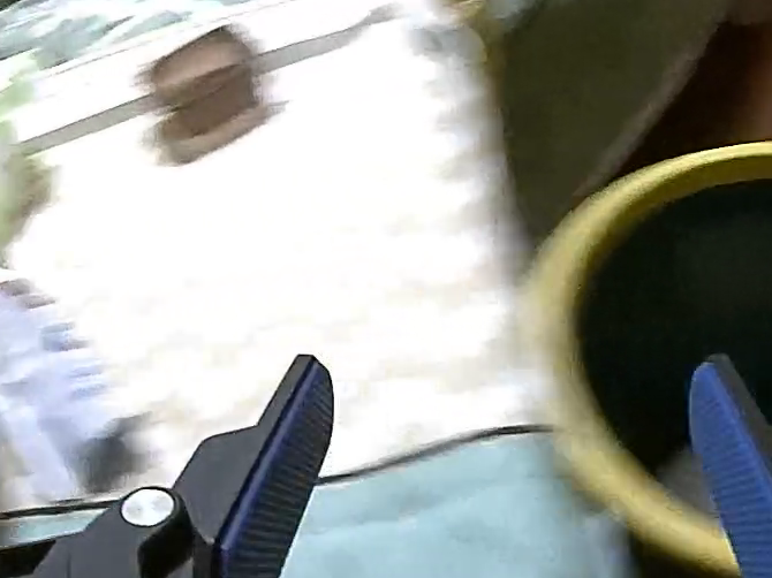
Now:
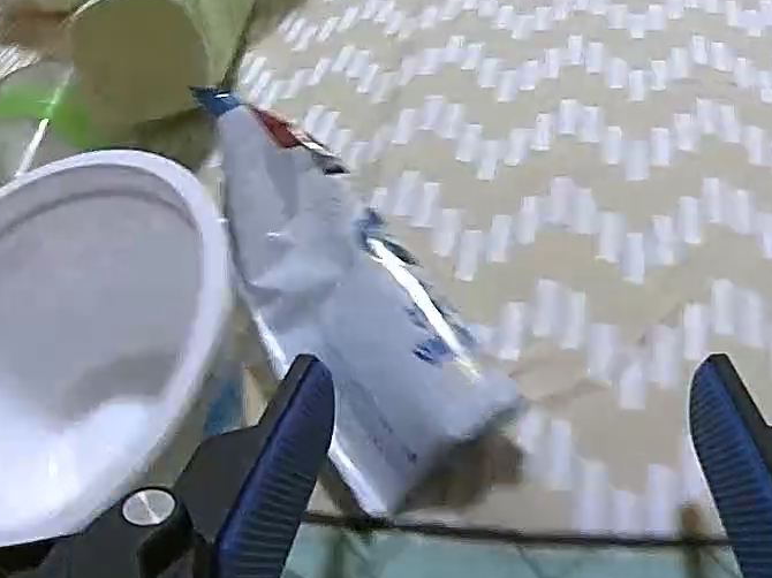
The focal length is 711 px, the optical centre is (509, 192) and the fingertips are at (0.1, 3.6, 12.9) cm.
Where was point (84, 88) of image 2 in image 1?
out of view
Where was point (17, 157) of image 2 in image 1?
out of view
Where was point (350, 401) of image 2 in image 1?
[49, 431]
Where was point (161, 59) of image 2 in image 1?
out of view
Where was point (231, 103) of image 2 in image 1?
out of view
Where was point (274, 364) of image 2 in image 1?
[6, 420]
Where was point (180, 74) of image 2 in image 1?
out of view
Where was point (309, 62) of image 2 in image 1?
[49, 238]
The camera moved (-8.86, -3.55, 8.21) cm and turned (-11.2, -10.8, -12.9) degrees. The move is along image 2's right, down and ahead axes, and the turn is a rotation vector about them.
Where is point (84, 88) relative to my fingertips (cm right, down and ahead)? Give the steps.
Same point in image 1: out of view, so can't triangulate
Estimated depth ≈ 20.3 cm
Right of the camera ≈ -14.1 cm
Down from the camera ≈ -3.5 cm
From the fingertips = (right, down, depth) − fingertips = (-14.1, -3.5, 20.3) − (0.1, 3.6, 12.9) = (-14.2, -7.1, 7.4) cm
Between the fingers? no
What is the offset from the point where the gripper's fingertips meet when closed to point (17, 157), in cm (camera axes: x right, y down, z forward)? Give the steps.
Same point in image 1: out of view, so can't triangulate
Estimated depth ≈ 16.0 cm
Right of the camera ≈ -13.4 cm
Down from the camera ≈ -1.0 cm
From the fingertips = (right, down, depth) − fingertips = (-13.4, -1.0, 16.0) − (0.1, 3.6, 12.9) = (-13.5, -4.6, 3.1) cm
Between the fingers? no
